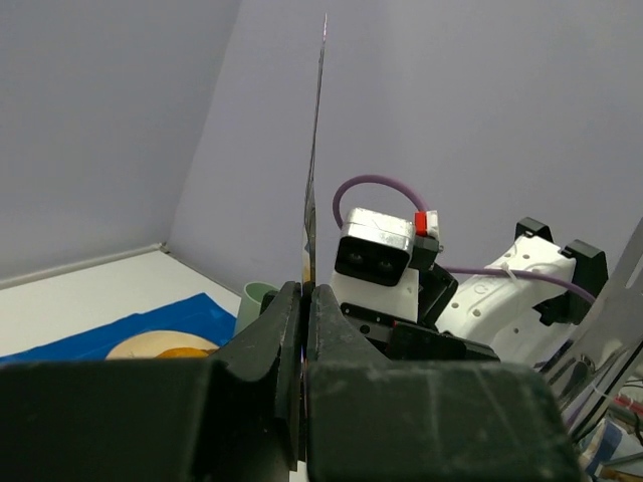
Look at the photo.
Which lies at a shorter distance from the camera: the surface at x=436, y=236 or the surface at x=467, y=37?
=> the surface at x=436, y=236
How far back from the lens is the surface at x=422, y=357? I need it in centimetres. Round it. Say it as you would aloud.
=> twenty-three centimetres
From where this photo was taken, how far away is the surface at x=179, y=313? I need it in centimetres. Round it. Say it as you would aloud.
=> seventy-five centimetres
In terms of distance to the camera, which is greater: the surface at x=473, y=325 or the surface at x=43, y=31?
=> the surface at x=43, y=31
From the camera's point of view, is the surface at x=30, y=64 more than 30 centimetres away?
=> yes
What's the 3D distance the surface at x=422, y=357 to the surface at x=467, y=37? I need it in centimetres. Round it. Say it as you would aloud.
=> seventy centimetres
